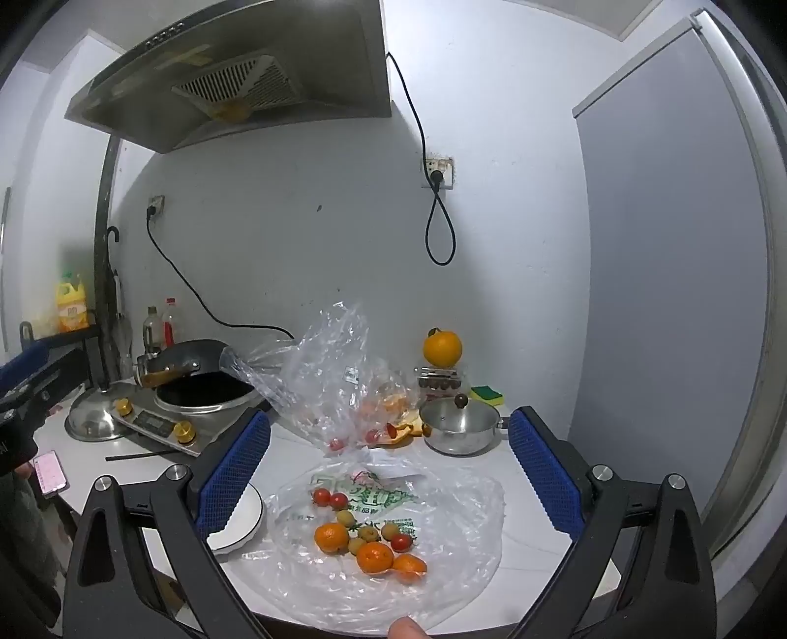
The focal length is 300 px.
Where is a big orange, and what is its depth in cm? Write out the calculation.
Pixel: (441, 348)
Edges: (423, 344), (461, 354)
Size in pixels = sqrt((461 - 423)^2 + (354 - 344)^2) = 39 px
Physical size ≈ 9.6 cm
Distance = focal length * physical size / size in pixels = 300 * 9.6 / 39 = 73.8 cm
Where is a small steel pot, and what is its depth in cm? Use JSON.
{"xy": [460, 425], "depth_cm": 55.2}
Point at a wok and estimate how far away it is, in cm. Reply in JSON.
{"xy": [215, 356], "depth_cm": 64.9}
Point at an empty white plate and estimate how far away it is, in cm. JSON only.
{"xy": [244, 521], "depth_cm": 32.2}
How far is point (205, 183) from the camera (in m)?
0.802
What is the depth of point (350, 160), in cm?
77.6
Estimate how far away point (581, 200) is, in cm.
75.2
